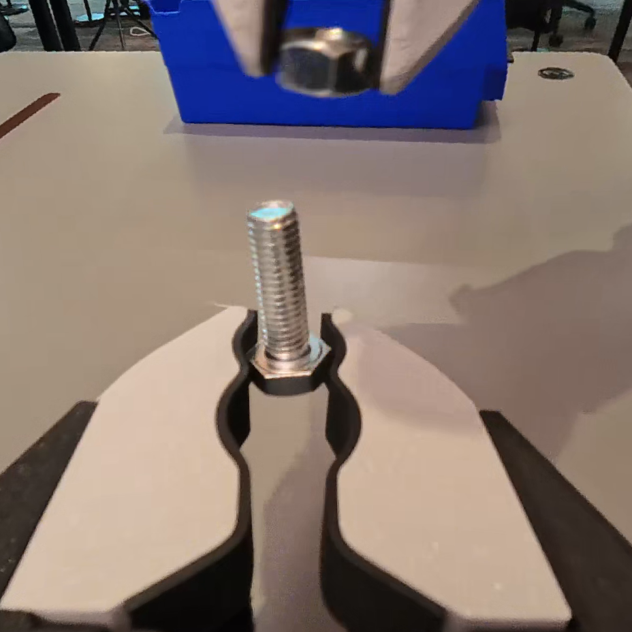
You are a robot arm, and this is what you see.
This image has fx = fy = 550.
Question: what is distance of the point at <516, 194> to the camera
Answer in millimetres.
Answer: 405 millimeters

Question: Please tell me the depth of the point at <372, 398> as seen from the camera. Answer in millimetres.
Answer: 96 millimeters

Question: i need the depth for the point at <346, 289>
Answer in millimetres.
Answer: 323 millimeters

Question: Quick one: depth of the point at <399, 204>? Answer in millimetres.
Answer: 397 millimeters

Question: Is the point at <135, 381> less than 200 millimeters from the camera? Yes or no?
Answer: Yes

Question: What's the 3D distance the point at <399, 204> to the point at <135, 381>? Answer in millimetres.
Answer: 325 millimeters

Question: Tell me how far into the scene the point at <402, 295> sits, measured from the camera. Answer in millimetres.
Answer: 317 millimeters

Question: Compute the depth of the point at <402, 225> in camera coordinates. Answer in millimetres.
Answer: 375 millimeters

